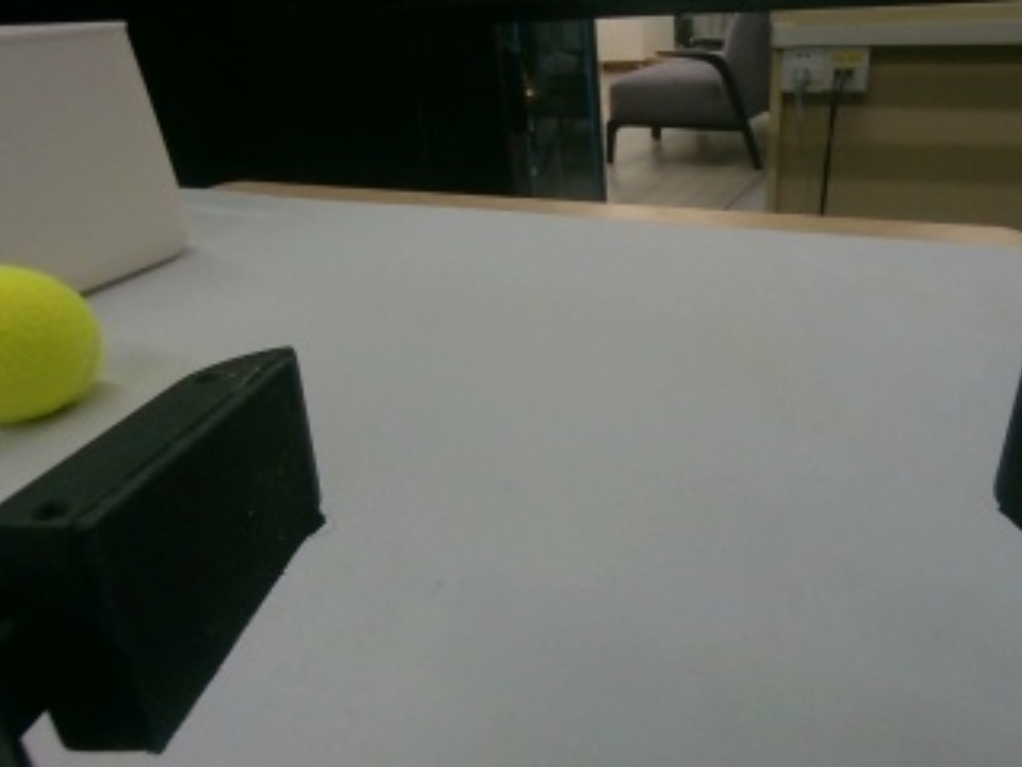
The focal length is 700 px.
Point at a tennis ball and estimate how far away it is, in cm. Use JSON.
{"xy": [17, 340], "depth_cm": 27.6}
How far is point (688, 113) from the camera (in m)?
2.962
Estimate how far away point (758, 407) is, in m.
0.273
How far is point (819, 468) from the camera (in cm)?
23.7
